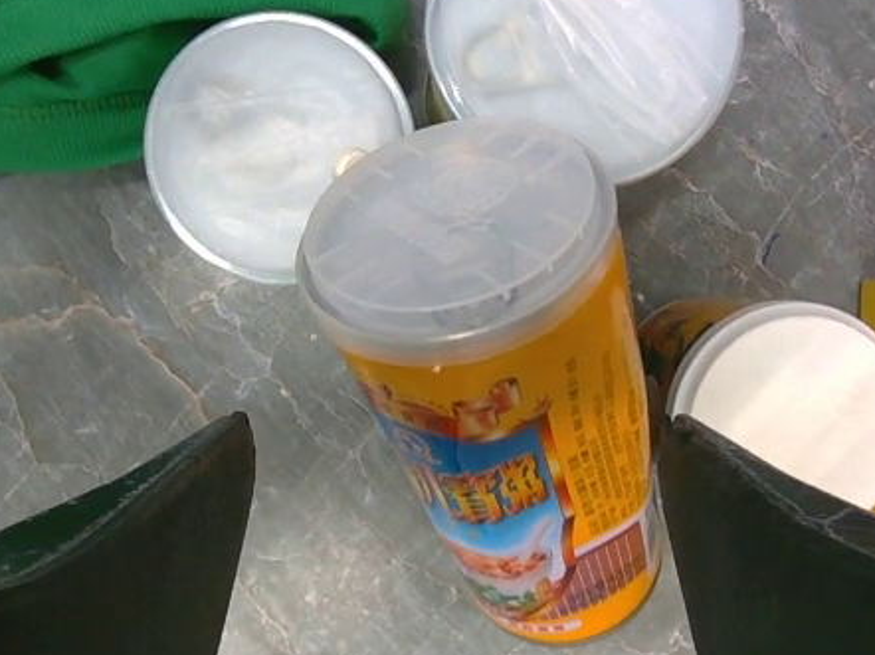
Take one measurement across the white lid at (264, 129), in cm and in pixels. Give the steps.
Real size ≈ 6.6 cm
Endpoints: (180, 236), (343, 30)
Size in pixels = sqrt((343 - 180)^2 + (236 - 30)^2) = 263 px
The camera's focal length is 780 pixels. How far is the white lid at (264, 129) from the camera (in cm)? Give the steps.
Distance = focal length * real size / size in pixels = 780 * 6.6 / 263 = 19.6 cm
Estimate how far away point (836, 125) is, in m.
0.270
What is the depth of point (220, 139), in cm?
19.2
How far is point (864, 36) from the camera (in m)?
0.267
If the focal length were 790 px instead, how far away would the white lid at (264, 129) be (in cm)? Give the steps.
Distance = focal length * real size / size in pixels = 790 * 6.6 / 263 = 19.8 cm
